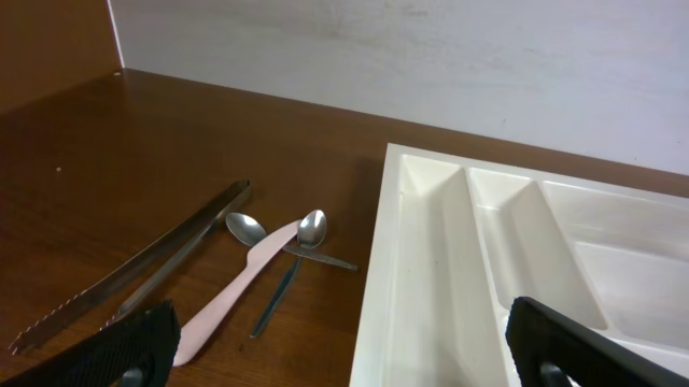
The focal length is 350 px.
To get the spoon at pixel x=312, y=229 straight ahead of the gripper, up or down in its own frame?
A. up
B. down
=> B
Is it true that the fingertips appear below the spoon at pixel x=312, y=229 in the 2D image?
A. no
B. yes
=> B
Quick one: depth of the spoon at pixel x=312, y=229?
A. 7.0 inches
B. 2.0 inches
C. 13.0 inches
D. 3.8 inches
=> C
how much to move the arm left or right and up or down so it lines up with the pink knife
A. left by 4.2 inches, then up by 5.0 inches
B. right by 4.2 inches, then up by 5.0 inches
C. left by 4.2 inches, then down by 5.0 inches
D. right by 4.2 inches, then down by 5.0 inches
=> C
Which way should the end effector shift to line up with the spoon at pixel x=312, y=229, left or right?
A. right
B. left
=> B
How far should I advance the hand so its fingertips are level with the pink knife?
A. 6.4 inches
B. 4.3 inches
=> B
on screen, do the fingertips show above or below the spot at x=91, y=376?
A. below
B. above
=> B
